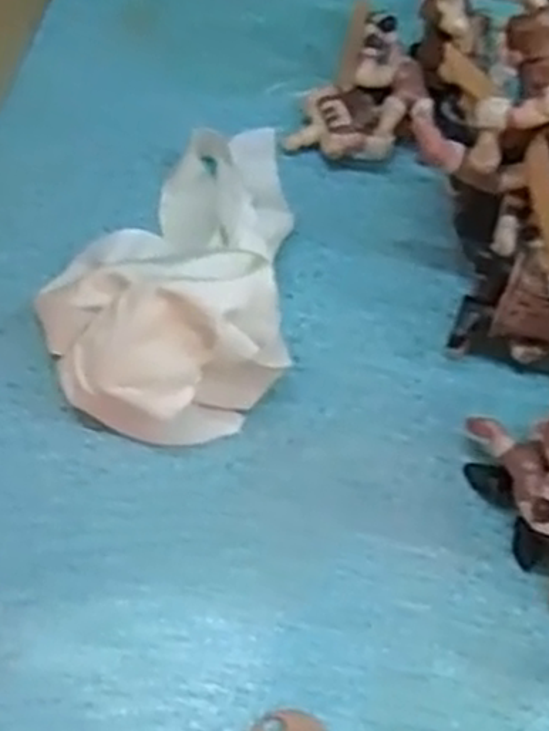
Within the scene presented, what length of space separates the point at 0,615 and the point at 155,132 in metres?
0.202

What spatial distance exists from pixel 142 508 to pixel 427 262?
0.473 ft

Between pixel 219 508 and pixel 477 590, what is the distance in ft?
0.290

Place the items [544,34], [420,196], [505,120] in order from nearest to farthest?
1. [505,120]
2. [544,34]
3. [420,196]

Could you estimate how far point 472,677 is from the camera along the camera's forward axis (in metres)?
0.325

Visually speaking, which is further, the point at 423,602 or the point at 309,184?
the point at 309,184

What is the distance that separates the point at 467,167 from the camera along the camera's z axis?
327 millimetres

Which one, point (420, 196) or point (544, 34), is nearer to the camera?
point (544, 34)

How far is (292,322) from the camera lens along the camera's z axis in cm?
37.7

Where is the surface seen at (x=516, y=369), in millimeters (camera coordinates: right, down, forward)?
(86, 1, 370)

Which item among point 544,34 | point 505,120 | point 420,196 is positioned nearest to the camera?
point 505,120

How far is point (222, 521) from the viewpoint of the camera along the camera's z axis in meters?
0.341

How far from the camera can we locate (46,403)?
0.359 m

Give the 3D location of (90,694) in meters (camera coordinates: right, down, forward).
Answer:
(-0.058, 0.103, 0.313)

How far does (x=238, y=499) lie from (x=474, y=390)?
3.68 inches

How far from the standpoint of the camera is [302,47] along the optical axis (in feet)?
1.435

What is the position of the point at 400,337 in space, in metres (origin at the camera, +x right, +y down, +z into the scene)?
(0.046, -0.010, 0.376)

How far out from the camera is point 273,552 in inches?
13.30

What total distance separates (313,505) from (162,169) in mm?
152

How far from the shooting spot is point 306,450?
1.165 ft

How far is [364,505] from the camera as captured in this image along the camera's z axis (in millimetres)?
348

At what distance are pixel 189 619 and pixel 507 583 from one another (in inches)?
4.11
